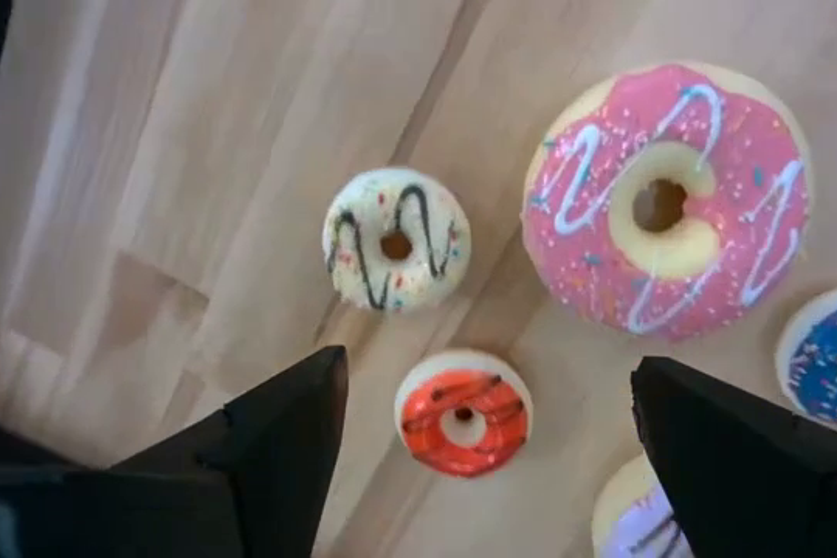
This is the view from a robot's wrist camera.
### With the photo rotated by one half turn, is the pink donut at pixel column 684, row 124 to the left or right of the white sprinkled donut at pixel column 394, row 239?
A) right
B) left
B

### Name the side of the small red-orange donut at pixel column 464, row 408 where the pink donut at pixel column 684, row 124 is, right or left.
A) right
B) left
A

